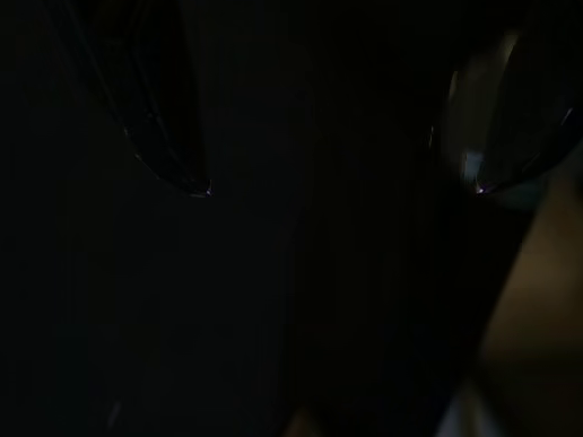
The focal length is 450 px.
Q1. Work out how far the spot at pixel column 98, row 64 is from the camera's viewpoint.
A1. 6.9 centimeters

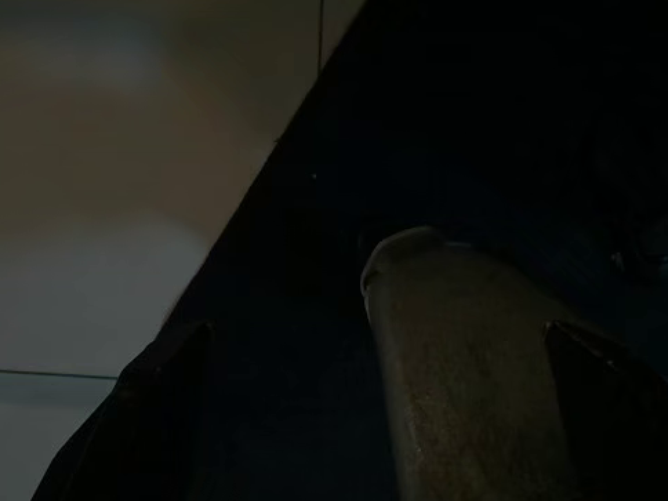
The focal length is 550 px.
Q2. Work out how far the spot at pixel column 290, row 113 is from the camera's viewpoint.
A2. 59.9 centimeters

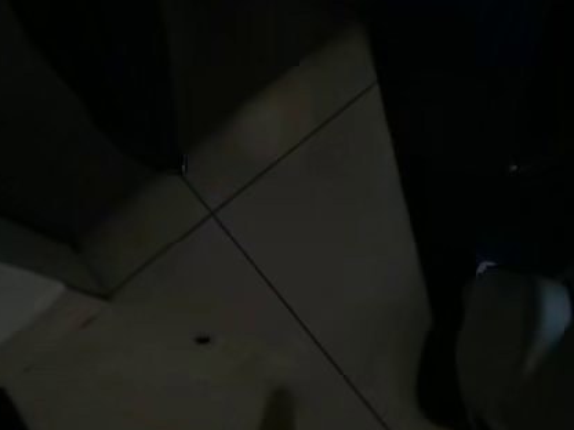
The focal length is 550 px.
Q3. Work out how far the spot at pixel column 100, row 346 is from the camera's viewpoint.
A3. 69.3 centimeters

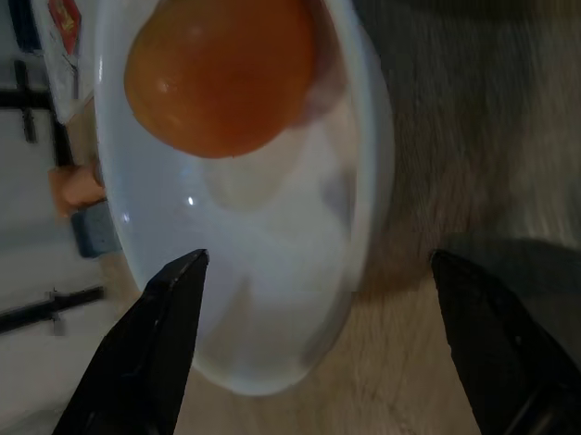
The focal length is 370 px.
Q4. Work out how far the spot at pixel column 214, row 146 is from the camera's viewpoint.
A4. 11.2 centimeters

